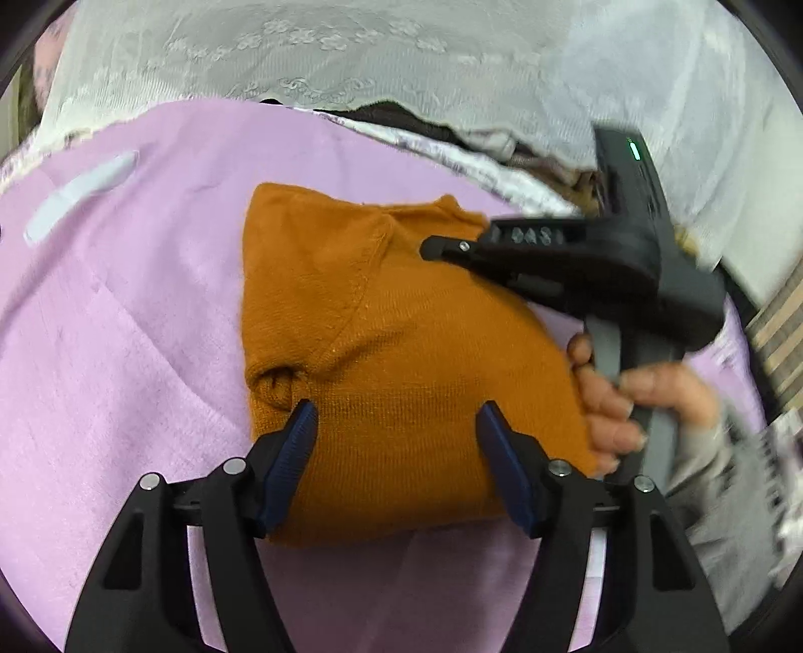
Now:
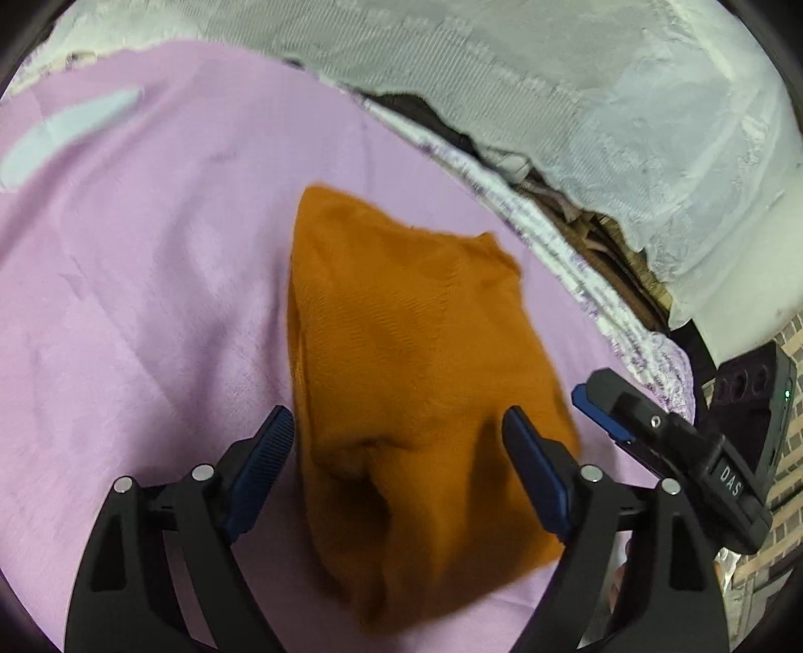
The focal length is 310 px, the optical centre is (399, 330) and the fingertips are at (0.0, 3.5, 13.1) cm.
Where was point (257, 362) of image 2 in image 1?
[234, 323]
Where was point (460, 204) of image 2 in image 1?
[436, 183]
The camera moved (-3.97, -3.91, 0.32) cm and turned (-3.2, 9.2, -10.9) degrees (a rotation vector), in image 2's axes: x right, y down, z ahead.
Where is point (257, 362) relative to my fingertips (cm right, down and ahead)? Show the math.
Same point in image 1: (234, 323)
Lens distortion: too large to triangulate
Depth ≈ 11.4 cm
Right of the camera ≈ -5.7 cm
Down from the camera ≈ 1.3 cm
From the fingertips = (right, down, depth) - fingertips = (-5.7, 1.3, 11.4) - (0.0, 3.5, 13.1) = (-5.7, -2.2, -1.7) cm
Would the fingertips close on that exact spot? no
